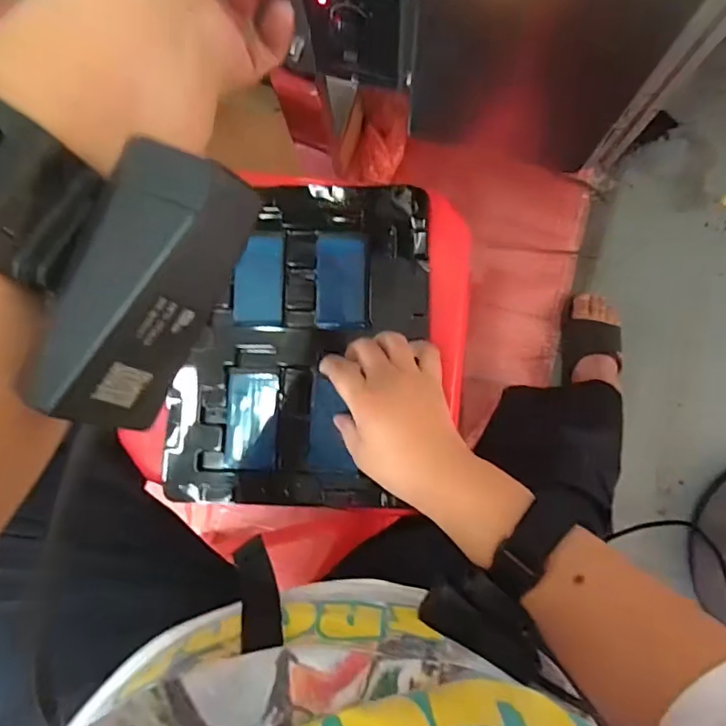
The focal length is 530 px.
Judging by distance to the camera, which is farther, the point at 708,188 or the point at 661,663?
the point at 708,188

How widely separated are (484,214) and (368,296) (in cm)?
59.8

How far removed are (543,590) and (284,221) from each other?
0.349m

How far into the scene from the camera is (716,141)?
0.971 metres

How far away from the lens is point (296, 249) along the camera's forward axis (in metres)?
0.469

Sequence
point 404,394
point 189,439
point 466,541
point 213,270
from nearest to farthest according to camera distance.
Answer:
point 213,270 → point 466,541 → point 404,394 → point 189,439

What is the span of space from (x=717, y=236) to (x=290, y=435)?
36.13 inches

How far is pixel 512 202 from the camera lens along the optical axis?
0.958 m

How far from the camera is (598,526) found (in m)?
0.548

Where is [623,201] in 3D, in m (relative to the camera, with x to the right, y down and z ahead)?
(0.477, -0.297, 0.963)

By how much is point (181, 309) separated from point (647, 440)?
101.9 cm

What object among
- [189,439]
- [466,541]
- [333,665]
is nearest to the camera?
[333,665]

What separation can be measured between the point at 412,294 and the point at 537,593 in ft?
0.831

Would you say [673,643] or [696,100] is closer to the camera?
[673,643]

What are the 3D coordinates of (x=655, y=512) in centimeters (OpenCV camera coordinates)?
(51.0, 26.0, 93.4)

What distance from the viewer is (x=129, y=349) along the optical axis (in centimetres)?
12.4

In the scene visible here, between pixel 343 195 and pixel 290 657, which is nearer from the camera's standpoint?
pixel 290 657

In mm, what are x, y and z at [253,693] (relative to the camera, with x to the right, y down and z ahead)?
(-51, 153, 251)

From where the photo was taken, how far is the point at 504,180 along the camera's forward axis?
3.102 feet

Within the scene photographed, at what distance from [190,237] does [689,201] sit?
1.081m

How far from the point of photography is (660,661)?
0.284 meters

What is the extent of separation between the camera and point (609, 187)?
0.961m

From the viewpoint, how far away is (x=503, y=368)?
0.972m
